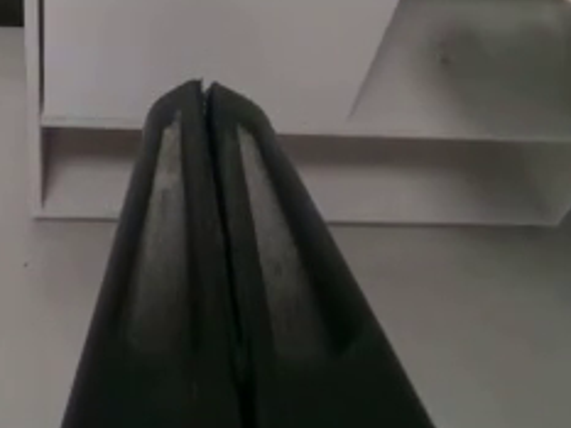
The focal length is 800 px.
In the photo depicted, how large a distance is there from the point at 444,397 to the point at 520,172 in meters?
0.262

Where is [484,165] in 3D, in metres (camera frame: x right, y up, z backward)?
(0.195, 0.052, -0.853)

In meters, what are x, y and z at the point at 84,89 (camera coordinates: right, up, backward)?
(-0.152, 0.094, -0.575)

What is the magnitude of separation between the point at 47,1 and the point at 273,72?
0.181 meters

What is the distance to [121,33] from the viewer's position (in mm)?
539

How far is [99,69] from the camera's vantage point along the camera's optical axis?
56.2 centimetres

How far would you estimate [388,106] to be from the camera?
2.296 feet

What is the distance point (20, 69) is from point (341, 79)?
0.347 m

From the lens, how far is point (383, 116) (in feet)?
2.273

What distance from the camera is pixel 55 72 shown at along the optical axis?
0.553 meters

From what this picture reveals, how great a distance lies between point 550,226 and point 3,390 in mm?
560

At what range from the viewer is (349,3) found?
0.565 m

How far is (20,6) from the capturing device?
791 mm

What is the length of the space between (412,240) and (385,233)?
0.089 feet

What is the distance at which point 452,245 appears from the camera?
32.27 inches

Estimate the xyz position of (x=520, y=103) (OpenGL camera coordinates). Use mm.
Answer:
(202, 99, -741)

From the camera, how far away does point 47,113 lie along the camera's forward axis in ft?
1.918
